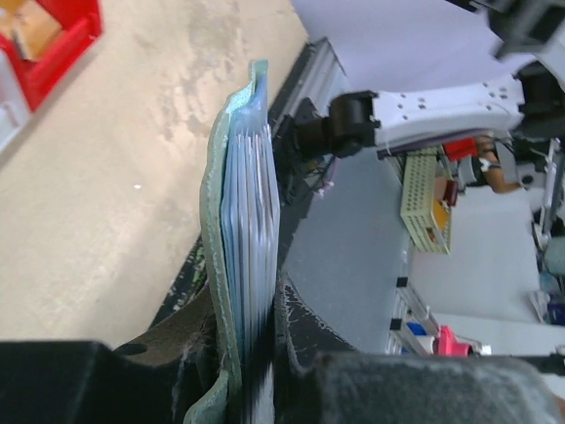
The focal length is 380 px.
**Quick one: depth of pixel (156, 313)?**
That's 40.3 cm.

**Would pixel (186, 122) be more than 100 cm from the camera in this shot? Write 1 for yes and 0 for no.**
0

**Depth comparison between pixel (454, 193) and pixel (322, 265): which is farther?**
Pixel (454, 193) is the more distant one.

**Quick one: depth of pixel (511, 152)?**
That's 87.1 cm.

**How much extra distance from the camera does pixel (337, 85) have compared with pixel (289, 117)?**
The gap is 18.7 cm.

